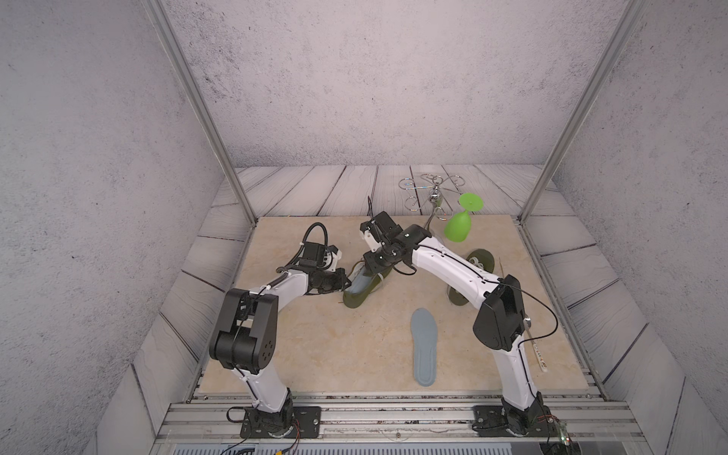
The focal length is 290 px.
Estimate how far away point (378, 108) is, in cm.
92.5
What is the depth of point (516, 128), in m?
0.970
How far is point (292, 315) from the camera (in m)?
0.956
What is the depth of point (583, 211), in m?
0.930
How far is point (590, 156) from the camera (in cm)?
89.8
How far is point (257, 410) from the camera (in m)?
0.633
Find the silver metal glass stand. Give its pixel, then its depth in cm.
(430, 191), 92.6 cm
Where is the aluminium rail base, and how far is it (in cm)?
(378, 416), 76.3 cm
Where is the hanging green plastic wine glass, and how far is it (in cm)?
(457, 226), 96.0 cm
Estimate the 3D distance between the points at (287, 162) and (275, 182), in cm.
11.4
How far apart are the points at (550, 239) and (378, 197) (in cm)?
69.1
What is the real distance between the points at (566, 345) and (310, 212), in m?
1.049
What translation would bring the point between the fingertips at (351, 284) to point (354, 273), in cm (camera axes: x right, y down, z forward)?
0.7, -3.2, 2.0
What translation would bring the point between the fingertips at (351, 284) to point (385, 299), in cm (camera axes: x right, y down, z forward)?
11.5, 5.8, 3.6
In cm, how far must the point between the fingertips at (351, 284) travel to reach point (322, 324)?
15.9
